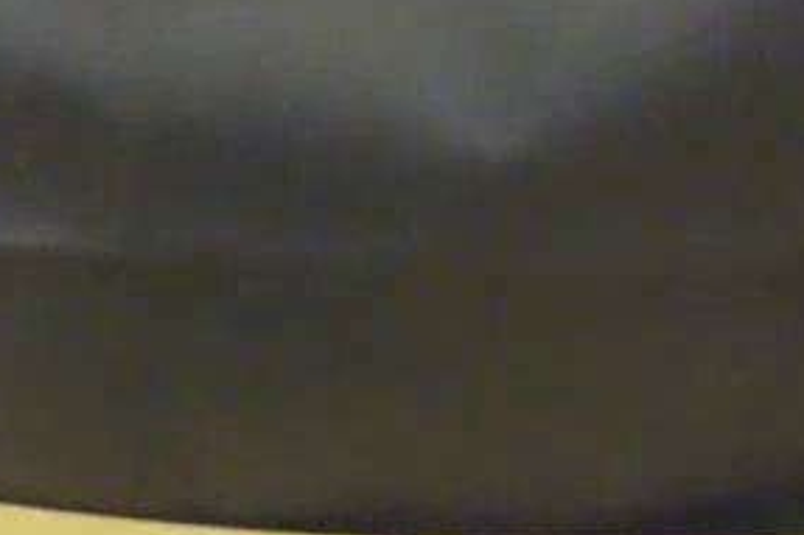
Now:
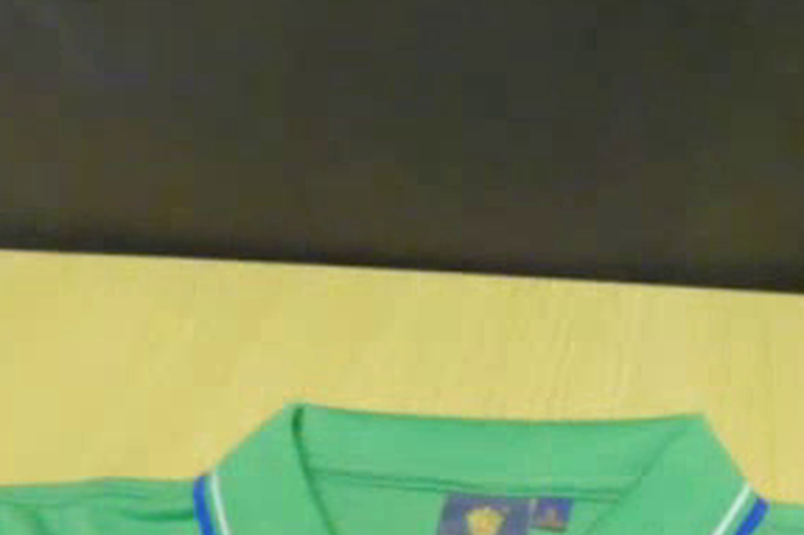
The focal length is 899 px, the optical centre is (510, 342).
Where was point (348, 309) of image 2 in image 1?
out of view
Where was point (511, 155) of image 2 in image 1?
[78, 422]
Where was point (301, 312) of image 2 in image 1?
out of view
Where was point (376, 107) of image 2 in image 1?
out of view
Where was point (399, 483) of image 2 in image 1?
out of view
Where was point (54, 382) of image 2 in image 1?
out of view
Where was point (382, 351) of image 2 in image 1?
out of view
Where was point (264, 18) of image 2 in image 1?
out of view
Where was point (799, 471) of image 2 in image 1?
out of view
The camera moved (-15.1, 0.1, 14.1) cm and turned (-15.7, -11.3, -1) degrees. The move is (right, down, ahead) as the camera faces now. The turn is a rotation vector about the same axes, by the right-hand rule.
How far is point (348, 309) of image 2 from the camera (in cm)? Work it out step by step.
Match in image 1: out of view, so can't triangulate
Estimated depth ~ 39.4 cm
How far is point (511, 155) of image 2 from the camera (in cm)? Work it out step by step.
Match in image 1: (78, 422)
Lens distortion: too large to triangulate
Estimated depth ~ 36.7 cm
